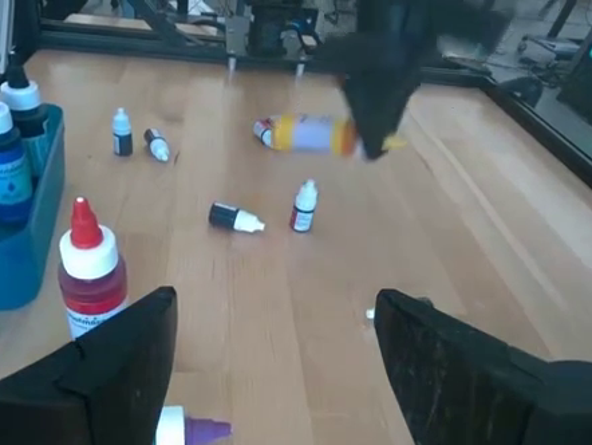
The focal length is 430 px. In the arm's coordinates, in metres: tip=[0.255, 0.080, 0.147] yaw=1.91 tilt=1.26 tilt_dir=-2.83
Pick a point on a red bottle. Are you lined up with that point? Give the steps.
Red bottle: pixel (89, 274)
Where the gripper would land if it went straight down: below the picture
Error right in the picture ≈ -0.078 m
Error up in the picture ≈ 0.079 m
Picture right, in the arm's axes = (cos(yaw), sin(yaw)) = (cos(1.91), sin(1.91)) = (-0.333, 0.943)
Picture up, in the arm's axes = (-sin(yaw), cos(yaw)) = (-0.943, -0.333)
Move = error right * picture right + error up * picture up = -0.078 * (-0.333, 0.943) + 0.079 * (-0.943, -0.333) = (-0.049, -0.100) m
New position = tip + move = (0.255, 0.080) + (-0.049, -0.100) = (0.206, -0.020) m
Length of the move = sqrt((-0.049)^2 + (-0.100)^2) = 0.111 m
Lined up (within 0.02 m)? 0.111 >= 0.02, so no
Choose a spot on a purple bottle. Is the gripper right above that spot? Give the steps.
Purple bottle: pixel (192, 432)
Where the gripper would land if it went straight down: below the picture
Error right in the picture ≈ -0.024 m
Error up in the picture ≈ 0.034 m
Picture right, in the arm's axes = (cos(yaw), sin(yaw)) = (cos(1.91), sin(1.91)) = (-0.333, 0.943)
Picture up, in the arm's axes = (-sin(yaw), cos(yaw)) = (-0.943, -0.333)
Move = error right * picture right + error up * picture up = -0.024 * (-0.333, 0.943) + 0.034 * (-0.943, -0.333) = (-0.024, -0.034) m
New position = tip + move = (0.255, 0.080) + (-0.024, -0.034) = (0.231, 0.046) m
Length of the move = sqrt((-0.024)^2 + (-0.034)^2) = 0.042 m
Lined up (within 0.02 m)? 0.042 >= 0.02, so no
